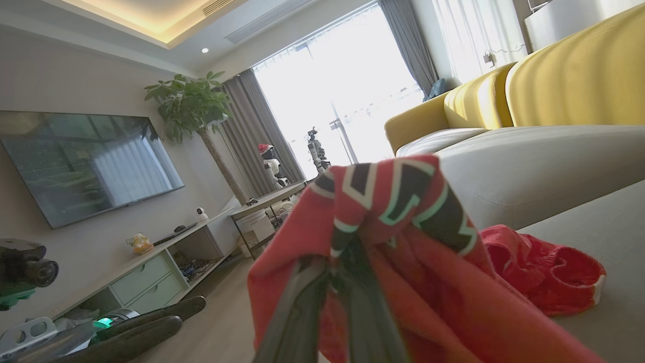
[request] Estimate the camera's range to the spot at pixel (210, 216). Report lengths in meters. A rough figure will do.
[reply] 2.9
[request] In this picture, how far from the camera is the spot at pixel (241, 357)? Report lengths in meters. A rough figure will do.
[reply] 1.2
[request] Tell me by how much the spot at pixel (328, 123) is farther from the camera than the spot at pixel (150, 104). Report lengths in meters. A rough figure will do.
[reply] 1.0
[request] Which is closer: the spot at pixel (210, 157), the spot at pixel (80, 128)?
[reply] spot at pixel (80, 128)
[request] Please tell me the depth of the spot at pixel (169, 124) as seen from the camera. Report lengths in meters. A rough figure will do.
[reply] 3.1
